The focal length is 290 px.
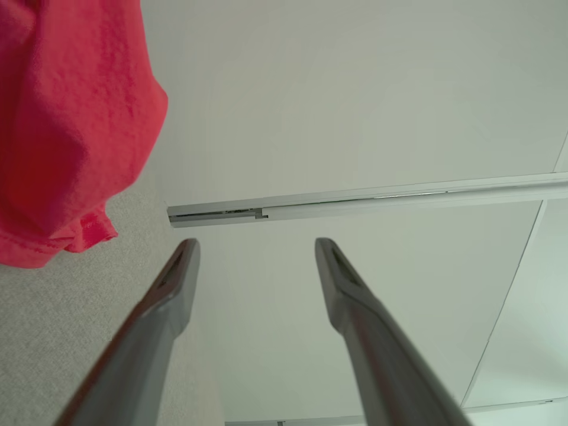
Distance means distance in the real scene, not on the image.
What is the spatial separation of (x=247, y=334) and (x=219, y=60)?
2.645 feet

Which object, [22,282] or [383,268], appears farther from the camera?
[383,268]

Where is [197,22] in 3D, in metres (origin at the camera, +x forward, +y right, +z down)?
(0.568, -0.168, -0.375)

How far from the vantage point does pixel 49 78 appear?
94 mm

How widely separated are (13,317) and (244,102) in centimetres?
59.0

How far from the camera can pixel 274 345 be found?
984 millimetres

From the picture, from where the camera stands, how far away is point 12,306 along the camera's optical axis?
137mm

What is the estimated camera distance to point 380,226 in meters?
0.798

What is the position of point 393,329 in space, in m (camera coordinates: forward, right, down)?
(0.068, 0.026, 0.027)

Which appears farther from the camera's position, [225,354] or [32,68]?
[225,354]

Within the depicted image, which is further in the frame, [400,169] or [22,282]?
[400,169]

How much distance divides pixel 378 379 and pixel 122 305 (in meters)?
0.243

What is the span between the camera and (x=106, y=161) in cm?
12.0

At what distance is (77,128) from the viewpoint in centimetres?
10.6

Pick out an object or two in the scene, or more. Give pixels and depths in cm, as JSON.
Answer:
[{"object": "cloth", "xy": [3, 118], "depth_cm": 10.2}]

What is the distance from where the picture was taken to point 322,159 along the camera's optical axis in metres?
0.717

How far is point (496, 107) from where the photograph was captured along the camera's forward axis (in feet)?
2.253

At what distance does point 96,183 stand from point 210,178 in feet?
1.983
